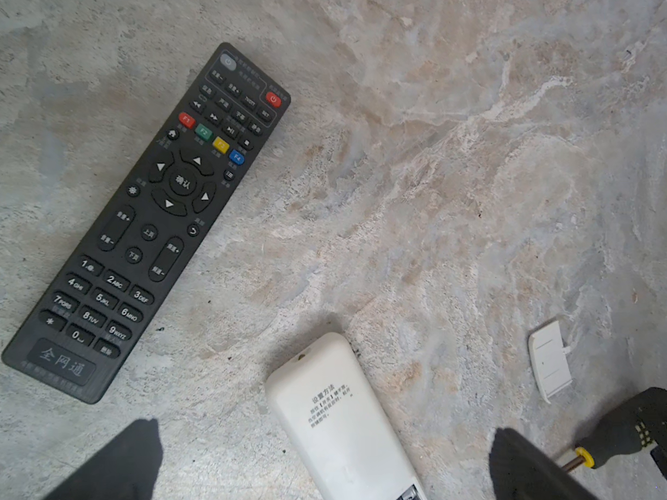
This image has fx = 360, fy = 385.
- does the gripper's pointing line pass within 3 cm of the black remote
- no
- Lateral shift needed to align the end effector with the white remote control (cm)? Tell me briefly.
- Roughly 1.3 cm right.
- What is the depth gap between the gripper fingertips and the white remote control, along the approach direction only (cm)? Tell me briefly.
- Something like 7.5 cm.
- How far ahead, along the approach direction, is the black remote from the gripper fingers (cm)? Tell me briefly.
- About 10.0 cm, forward only.
